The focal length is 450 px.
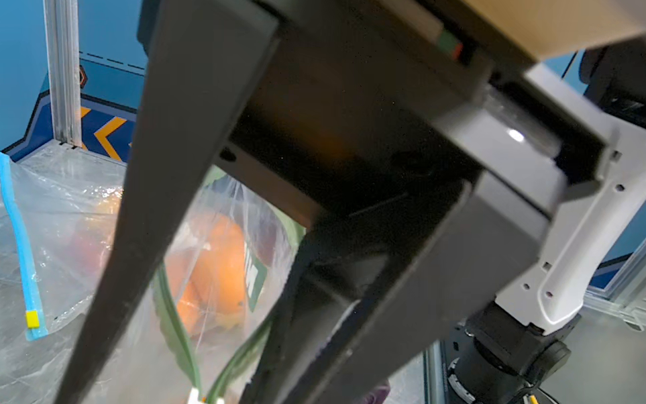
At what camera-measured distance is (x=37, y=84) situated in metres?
0.76

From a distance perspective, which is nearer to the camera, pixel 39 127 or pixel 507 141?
pixel 507 141

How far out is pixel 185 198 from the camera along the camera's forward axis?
8.0cm

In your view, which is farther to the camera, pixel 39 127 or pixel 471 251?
pixel 39 127

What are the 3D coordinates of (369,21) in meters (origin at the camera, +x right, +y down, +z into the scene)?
(0.007, -0.031, 0.093)

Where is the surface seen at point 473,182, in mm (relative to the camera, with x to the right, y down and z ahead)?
(27, -3, 98)

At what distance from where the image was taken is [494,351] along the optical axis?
1.755 ft

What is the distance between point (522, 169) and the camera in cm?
10.3

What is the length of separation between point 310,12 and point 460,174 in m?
0.04

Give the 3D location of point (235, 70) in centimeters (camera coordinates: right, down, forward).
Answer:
(-1.6, -2.2, 8.1)

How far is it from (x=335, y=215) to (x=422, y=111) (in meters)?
0.04

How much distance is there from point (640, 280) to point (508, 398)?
1.310ft

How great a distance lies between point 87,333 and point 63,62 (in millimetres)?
882

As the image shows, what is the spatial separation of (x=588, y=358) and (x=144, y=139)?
0.78 metres

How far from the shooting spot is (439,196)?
10.1 cm

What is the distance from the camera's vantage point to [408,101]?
3.66 inches

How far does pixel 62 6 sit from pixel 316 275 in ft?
2.77

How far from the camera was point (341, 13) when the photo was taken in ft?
0.30

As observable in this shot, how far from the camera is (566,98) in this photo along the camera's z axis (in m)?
0.11

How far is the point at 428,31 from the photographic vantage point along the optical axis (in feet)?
0.33
